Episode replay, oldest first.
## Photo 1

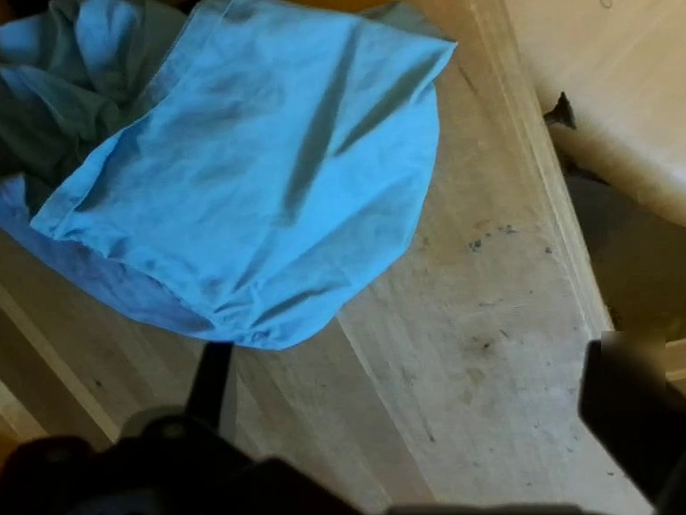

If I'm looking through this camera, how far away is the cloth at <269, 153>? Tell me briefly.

About 37.8 centimetres from the camera.

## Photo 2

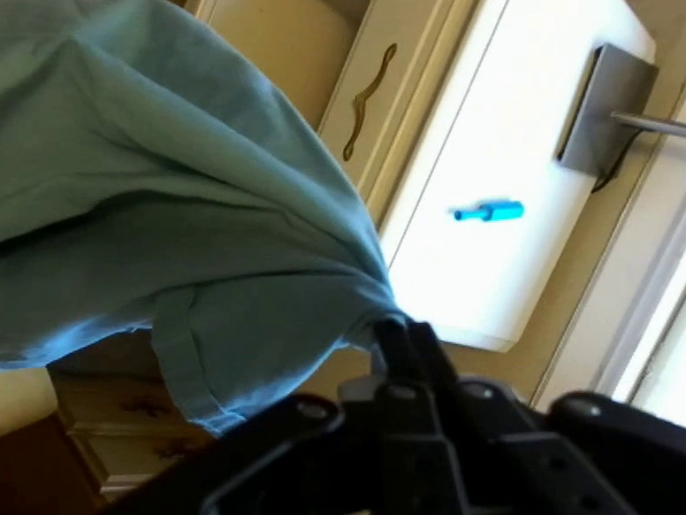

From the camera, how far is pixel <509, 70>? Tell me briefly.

Depth: 73.5 centimetres.

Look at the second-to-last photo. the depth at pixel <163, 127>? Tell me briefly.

Its depth is about 36.2 centimetres.

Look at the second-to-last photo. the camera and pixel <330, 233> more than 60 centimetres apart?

no

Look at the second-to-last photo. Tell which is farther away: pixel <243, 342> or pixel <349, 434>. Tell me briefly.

Pixel <349, 434>.

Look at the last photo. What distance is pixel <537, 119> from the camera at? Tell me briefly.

79.5 centimetres.

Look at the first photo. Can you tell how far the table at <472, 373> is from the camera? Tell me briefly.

About 53.9 centimetres from the camera.

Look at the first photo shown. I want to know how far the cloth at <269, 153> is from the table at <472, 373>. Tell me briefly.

Roughly 26.9 centimetres.

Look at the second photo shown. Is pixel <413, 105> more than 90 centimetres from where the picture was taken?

no

